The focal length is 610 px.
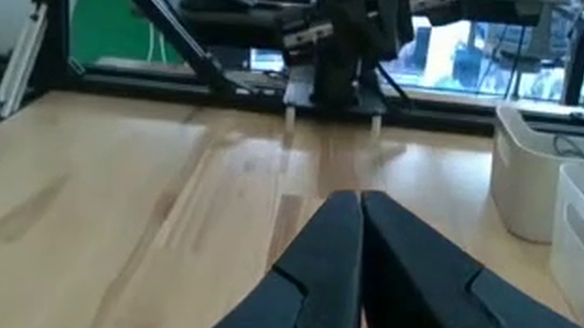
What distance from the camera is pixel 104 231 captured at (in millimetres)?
474

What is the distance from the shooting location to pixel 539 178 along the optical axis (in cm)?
49.4

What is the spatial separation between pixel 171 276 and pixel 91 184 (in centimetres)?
16.3

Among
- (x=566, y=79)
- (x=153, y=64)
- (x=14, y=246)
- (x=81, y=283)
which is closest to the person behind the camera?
(x=81, y=283)

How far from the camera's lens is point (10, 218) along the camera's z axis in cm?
47.9

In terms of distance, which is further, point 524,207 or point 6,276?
point 524,207

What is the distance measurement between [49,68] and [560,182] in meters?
0.61

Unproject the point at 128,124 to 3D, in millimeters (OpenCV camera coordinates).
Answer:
(-182, -45, 684)

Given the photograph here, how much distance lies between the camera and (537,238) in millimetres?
515

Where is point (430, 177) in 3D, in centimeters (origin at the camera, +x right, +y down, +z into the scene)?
(14.3, 1.3, 62.5)

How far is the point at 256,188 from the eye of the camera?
0.57m

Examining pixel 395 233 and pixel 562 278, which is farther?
pixel 562 278

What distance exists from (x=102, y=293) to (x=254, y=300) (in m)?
0.36

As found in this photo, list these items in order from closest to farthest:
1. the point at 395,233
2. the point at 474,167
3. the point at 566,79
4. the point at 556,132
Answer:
the point at 395,233 < the point at 474,167 < the point at 556,132 < the point at 566,79

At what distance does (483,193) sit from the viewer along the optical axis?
1.958 feet

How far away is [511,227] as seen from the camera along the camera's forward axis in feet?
1.74

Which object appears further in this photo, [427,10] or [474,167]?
[474,167]

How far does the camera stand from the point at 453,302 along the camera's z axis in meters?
0.07

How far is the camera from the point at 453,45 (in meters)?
3.09

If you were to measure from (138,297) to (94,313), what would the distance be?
2.9 centimetres

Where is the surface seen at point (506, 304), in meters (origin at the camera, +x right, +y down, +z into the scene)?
(0.023, 0.015, 0.066)

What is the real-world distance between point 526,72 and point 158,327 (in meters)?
2.90

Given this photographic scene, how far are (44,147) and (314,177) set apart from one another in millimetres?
269
